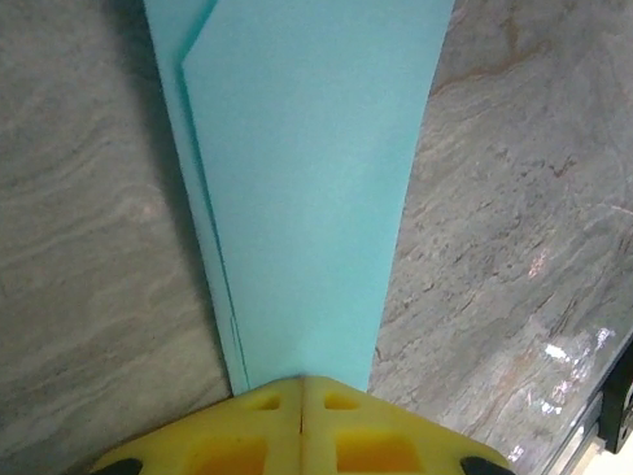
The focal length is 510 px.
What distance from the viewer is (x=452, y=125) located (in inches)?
3.93

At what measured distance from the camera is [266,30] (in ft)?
0.210

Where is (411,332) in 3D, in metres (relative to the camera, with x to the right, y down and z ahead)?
(0.021, 0.021, 0.116)

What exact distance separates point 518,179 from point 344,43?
0.235ft

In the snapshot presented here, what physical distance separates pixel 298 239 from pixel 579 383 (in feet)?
0.673

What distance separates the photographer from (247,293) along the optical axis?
3.01 inches

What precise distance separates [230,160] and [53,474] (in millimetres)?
47

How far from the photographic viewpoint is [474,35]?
0.312ft

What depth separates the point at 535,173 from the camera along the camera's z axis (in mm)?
132

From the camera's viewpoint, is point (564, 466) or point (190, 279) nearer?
point (190, 279)

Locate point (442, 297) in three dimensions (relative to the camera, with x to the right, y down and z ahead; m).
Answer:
(0.029, 0.014, 0.121)

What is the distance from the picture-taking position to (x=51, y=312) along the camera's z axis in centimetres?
5.8

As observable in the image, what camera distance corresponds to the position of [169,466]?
0.207 feet

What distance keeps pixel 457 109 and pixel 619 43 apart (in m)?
0.076

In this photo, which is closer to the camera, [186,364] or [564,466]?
[186,364]

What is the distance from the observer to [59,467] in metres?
0.066

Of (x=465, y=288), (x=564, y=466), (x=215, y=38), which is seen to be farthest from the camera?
(x=564, y=466)
